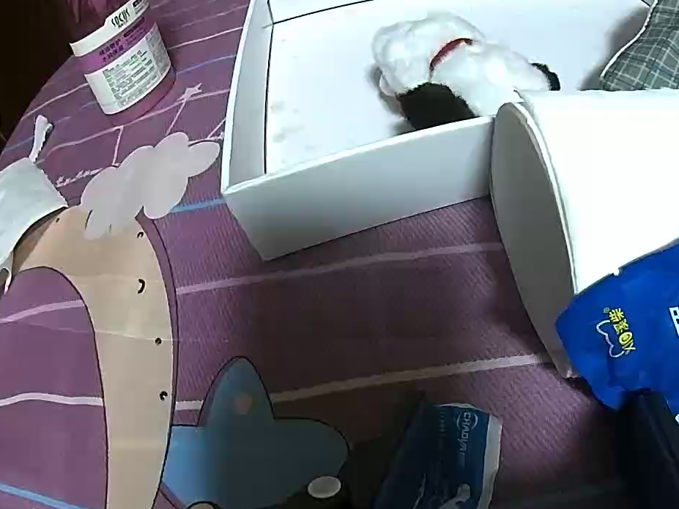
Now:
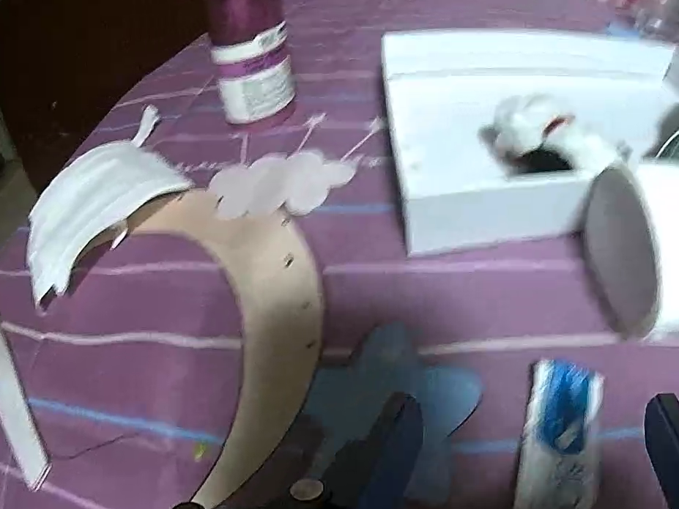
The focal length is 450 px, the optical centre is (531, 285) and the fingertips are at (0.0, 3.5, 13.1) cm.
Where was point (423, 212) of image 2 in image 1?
[262, 202]
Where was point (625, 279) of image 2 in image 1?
[531, 277]
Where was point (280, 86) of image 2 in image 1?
[146, 65]
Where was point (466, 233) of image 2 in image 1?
[329, 219]
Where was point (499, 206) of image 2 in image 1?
[365, 177]
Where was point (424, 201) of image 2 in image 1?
[260, 188]
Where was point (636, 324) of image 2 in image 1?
[551, 338]
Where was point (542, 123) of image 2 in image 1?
[428, 51]
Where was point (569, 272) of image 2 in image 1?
[465, 261]
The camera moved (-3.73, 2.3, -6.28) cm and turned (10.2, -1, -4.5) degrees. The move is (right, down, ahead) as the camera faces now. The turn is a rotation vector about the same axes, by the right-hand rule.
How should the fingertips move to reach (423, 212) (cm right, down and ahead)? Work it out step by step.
Match in image 1: (262, 202)
Lens distortion: too large to triangulate
Depth ≈ 18.7 cm
Right of the camera = (x - centre x) * depth / focal length = (423 - 531) * 18.7 / 450 = -4.5 cm
Down from the camera = (y - centre y) * depth / focal length = (212 - 285) * 18.7 / 450 = -3.0 cm
Offset = (right, down, depth) - fingertips = (-4.5, -3.0, 18.7) - (0.0, 3.5, 13.1) = (-4.5, -6.5, 5.6) cm
Between the fingers? no
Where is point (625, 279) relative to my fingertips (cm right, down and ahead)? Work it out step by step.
Match in image 1: (531, 277)
Lens distortion: small
Corrected for the turn = (531, 277) rotated by (-10.2, 1, 4.5) degrees = (536, 358)
Parallax in x = 536 - 625 = -89 px
Pixels from centre = 536 - 531 = 5 px
Depth = (focal length * move right - pixels from centre * move ahead) / parallax = (450 * (-3.73) - 5 * (-6.28)) / (-89) = (-1678.5 - (-31.4)) / (-89) = -1647.1 / (-89) = 18.5 cm
Right of the camera = (x - centre x) * depth / focal length = (625 - 531) * 18.5 / 450 = 3.9 cm
Down from the camera = (y - centre y) * depth / focal length = (279 - 285) * 18.5 / 450 = -0.2 cm
Offset = (right, down, depth) - fingertips = (3.9, -0.2, 18.5) - (0.0, 3.5, 13.1) = (3.9, -3.7, 5.4) cm
Between the fingers? no
